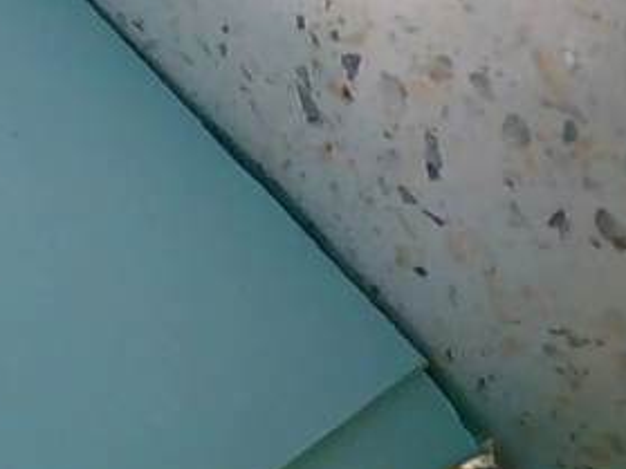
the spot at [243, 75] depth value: 9.2 cm
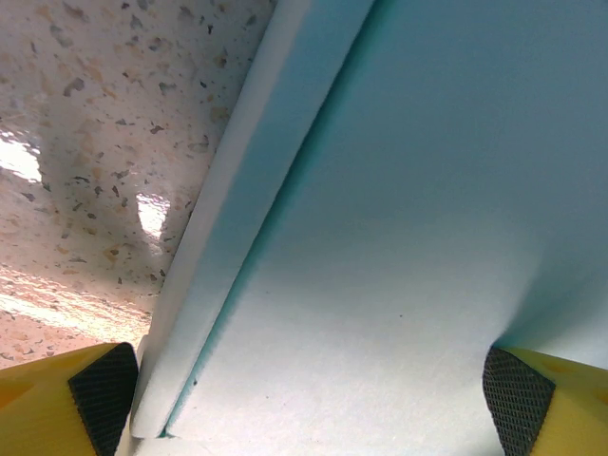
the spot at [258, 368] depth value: 7.9 cm
